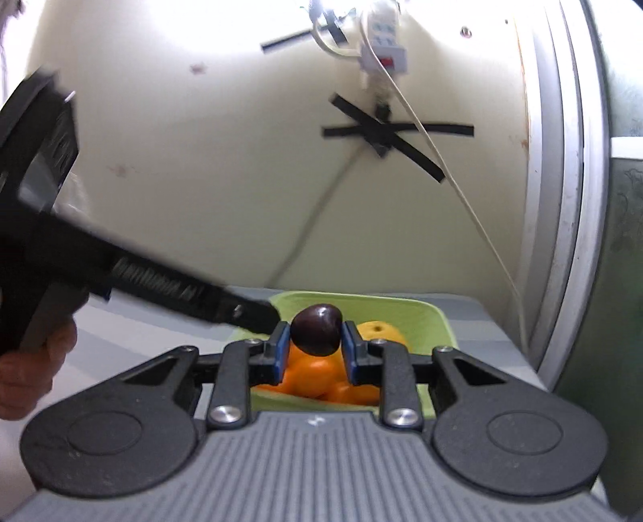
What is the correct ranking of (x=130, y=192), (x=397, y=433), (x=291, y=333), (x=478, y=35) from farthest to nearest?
(x=130, y=192)
(x=478, y=35)
(x=291, y=333)
(x=397, y=433)

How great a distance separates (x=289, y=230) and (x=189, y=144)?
234 mm

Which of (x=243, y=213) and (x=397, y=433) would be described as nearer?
(x=397, y=433)

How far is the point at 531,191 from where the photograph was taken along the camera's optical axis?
36.9 cm

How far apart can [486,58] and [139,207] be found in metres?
0.679

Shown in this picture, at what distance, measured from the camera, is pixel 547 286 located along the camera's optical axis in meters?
0.368

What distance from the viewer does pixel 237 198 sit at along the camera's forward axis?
1.550 feet

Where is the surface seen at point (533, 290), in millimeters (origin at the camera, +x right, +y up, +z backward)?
(349, -51, -385)

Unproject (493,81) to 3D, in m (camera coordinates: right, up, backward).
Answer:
(0.278, 0.277, -0.346)

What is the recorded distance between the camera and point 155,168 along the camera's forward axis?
1.583 feet

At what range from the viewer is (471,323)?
35.2cm

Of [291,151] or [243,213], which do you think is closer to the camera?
[291,151]

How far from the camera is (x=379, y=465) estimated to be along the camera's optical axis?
0.139 ft

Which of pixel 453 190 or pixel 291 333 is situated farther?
pixel 453 190

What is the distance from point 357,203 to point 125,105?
50.2 centimetres

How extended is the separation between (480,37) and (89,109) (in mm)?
791

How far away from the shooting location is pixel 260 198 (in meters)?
0.466

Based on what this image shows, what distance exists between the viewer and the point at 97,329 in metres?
0.306

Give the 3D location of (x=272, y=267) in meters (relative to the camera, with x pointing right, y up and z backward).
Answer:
(-0.072, -0.015, -0.494)

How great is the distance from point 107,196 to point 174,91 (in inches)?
10.48

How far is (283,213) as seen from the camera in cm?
46.6

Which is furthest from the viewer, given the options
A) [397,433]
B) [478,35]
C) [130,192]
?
[130,192]

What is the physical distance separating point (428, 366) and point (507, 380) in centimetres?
2.8
